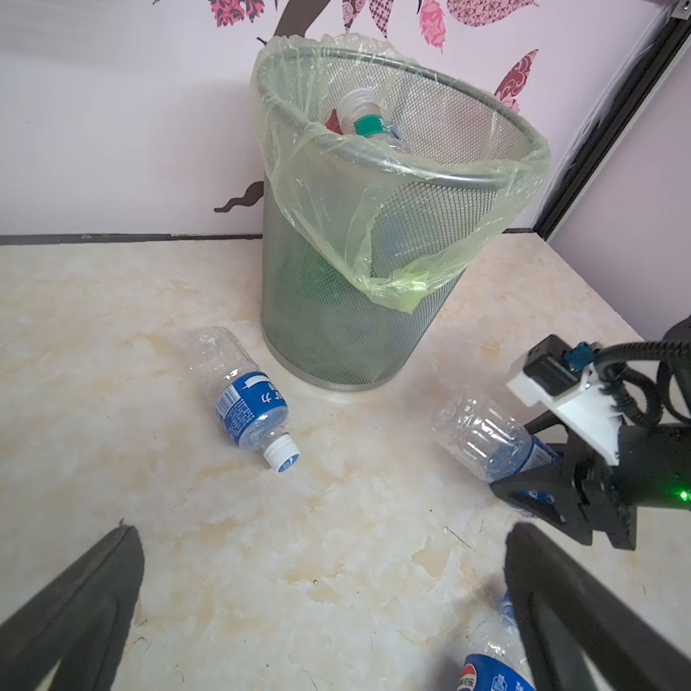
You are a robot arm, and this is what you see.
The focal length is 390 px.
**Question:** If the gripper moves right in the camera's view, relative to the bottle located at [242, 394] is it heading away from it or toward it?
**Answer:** away from it

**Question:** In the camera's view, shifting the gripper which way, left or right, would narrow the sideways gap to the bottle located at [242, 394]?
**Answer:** left

